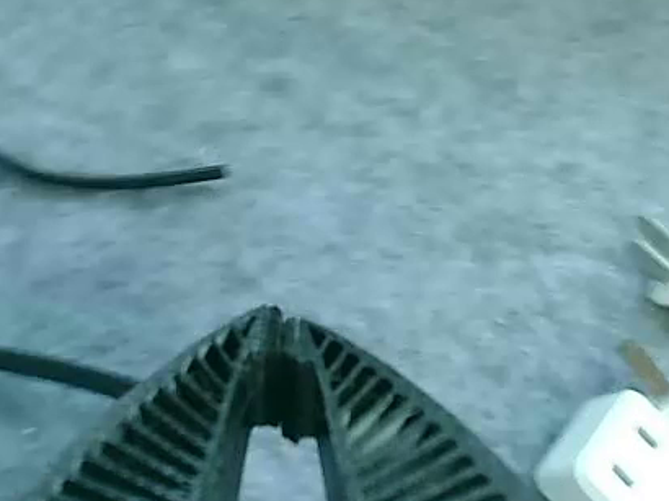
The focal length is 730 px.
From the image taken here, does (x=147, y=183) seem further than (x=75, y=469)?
Yes

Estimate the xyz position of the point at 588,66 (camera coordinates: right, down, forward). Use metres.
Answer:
(0.096, -0.070, 0.274)

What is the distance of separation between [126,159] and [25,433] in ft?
0.254

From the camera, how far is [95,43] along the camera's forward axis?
0.224m

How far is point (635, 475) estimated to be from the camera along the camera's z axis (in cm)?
18.5

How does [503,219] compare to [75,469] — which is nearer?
[75,469]

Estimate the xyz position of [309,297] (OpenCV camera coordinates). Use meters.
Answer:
(-0.007, 0.013, 0.204)

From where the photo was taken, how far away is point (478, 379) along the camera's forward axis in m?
0.205

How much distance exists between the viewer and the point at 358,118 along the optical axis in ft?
0.775

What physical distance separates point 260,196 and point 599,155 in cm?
12.2

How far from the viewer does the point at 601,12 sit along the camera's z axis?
29.0cm

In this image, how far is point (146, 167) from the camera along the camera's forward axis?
8.24 inches

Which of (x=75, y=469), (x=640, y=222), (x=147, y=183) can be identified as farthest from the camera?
(x=640, y=222)

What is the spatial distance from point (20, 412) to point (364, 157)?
4.68 inches

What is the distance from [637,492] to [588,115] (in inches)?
5.30

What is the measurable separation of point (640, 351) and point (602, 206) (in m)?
0.051

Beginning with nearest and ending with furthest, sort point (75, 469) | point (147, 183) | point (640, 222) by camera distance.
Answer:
point (75, 469) < point (147, 183) < point (640, 222)

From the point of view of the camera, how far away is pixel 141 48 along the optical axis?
8.96 inches

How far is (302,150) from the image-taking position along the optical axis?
0.225 metres

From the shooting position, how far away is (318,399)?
10.9 centimetres

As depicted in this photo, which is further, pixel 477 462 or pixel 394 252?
pixel 394 252

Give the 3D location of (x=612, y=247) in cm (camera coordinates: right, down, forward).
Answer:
(9.0, -0.1, 23.8)
